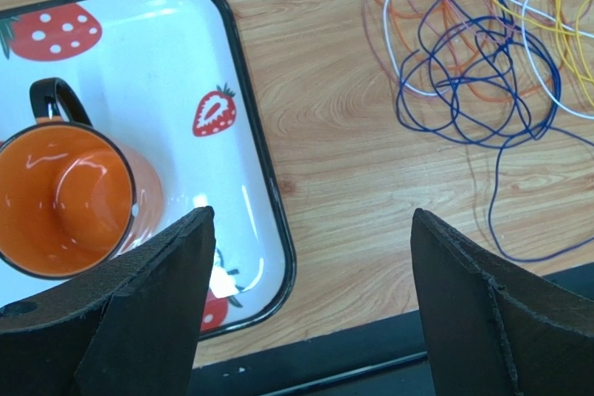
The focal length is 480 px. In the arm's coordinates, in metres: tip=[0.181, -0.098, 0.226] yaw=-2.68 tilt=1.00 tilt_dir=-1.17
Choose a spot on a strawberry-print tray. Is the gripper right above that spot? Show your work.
Strawberry-print tray: pixel (136, 41)
Where the gripper would land: (289, 219)
Offset right in the image ≈ -0.119 m
Offset up in the image ≈ 0.134 m
Image right, in the arm's axes = (cos(yaw), sin(yaw)) = (cos(-2.68), sin(-2.68)) = (-0.895, -0.445)
Image up, in the arm's axes = (-sin(yaw), cos(yaw)) = (0.445, -0.895)
Move = offset right × image right + offset up × image up = -0.119 × (-0.895, -0.445) + 0.134 × (0.445, -0.895) = (0.166, -0.067) m
New position = tip + move = (0.181, -0.098) + (0.166, -0.067) = (0.347, -0.165) m
Distance to move = √(0.166² + (-0.067)²) = 0.179 m
Lined up (within 0.02 m)? 0.179 ≥ 0.02, so no
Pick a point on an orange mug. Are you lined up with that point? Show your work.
Orange mug: pixel (70, 196)
Where the gripper would land: (289, 219)
Offset right in the image ≈ -0.159 m
Offset up in the image ≈ 0.015 m
Image right, in the arm's axes = (cos(yaw), sin(yaw)) = (cos(-2.68), sin(-2.68)) = (-0.895, -0.445)
Image up, in the arm's axes = (-sin(yaw), cos(yaw)) = (0.445, -0.895)
Move = offset right × image right + offset up × image up = -0.159 × (-0.895, -0.445) + 0.015 × (0.445, -0.895) = (0.149, 0.057) m
New position = tip + move = (0.181, -0.098) + (0.149, 0.057) = (0.330, -0.041) m
Distance to move = √(0.149² + 0.057²) = 0.160 m
Lined up (within 0.02 m)? 0.160 ≥ 0.02, so no
